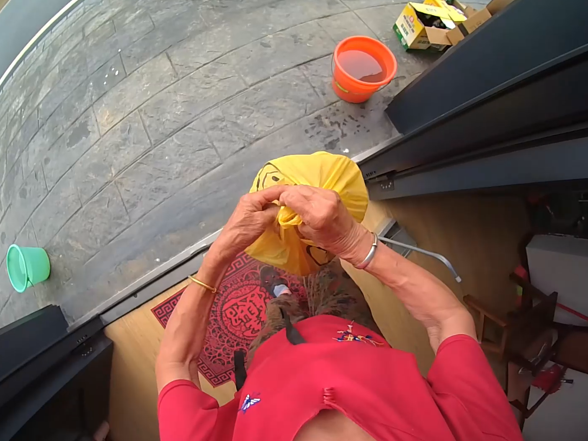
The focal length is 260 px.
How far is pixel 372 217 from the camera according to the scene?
129.0cm

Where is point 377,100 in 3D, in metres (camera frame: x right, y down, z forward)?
(0.468, -0.686, 1.307)

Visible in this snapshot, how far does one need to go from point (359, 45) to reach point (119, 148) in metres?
1.398

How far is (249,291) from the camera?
124.8 cm

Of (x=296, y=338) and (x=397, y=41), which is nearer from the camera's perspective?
(x=296, y=338)

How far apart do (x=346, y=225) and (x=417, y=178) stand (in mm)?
641

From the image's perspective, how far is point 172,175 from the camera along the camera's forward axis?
1230 millimetres

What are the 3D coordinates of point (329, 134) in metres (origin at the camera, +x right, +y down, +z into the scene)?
(0.182, -0.444, 1.271)

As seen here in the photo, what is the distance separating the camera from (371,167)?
3.303ft

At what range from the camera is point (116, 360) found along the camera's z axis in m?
1.179

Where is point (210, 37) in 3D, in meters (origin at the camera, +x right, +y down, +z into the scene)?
(-0.526, -1.134, 1.251)

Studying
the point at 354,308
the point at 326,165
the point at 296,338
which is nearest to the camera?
the point at 296,338

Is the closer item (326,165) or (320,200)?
(320,200)

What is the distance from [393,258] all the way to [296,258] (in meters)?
0.167

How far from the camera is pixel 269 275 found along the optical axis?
1.207 m

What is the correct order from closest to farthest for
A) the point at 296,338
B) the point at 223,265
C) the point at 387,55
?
1. the point at 223,265
2. the point at 296,338
3. the point at 387,55

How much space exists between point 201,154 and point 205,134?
11.2 centimetres

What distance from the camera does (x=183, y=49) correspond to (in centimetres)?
124.2

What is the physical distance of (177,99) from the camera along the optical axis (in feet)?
4.028

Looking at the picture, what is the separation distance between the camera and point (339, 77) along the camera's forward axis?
42.04 inches

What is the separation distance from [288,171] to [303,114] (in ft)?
3.164

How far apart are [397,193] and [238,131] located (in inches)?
32.17

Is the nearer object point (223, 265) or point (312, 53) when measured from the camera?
point (223, 265)
